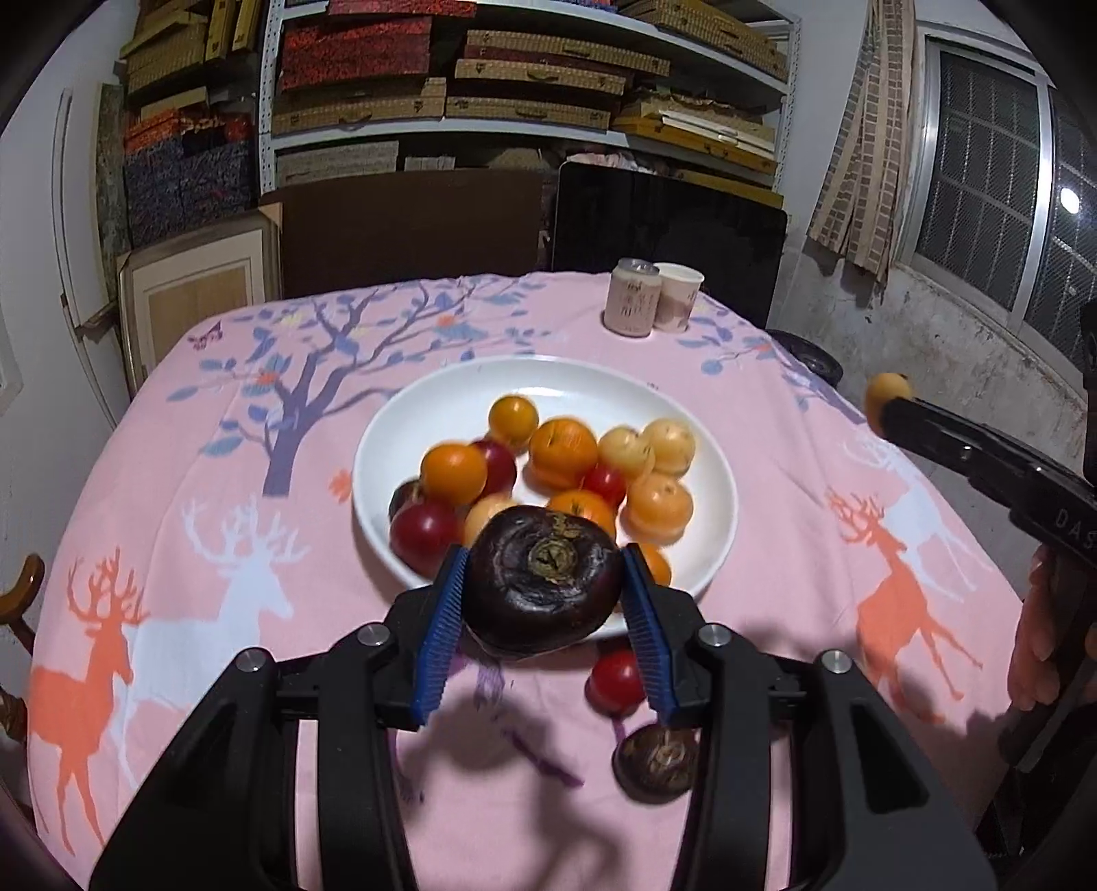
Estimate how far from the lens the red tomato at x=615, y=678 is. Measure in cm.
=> 17.7 cm
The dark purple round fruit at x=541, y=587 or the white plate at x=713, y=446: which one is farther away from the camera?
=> the white plate
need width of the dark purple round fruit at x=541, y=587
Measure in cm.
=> 4.2 cm
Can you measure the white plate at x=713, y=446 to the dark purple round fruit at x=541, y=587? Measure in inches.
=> 9.5 in
